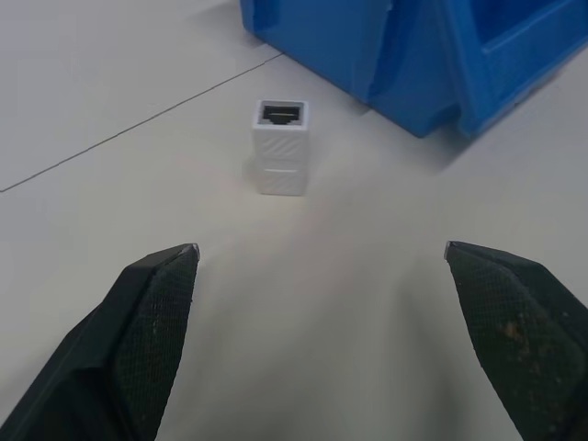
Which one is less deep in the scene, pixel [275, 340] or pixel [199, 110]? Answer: pixel [275, 340]
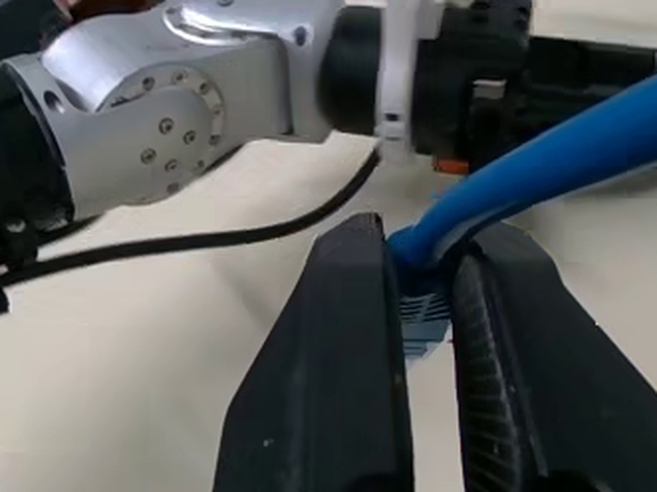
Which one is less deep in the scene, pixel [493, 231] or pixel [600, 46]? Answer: pixel [493, 231]
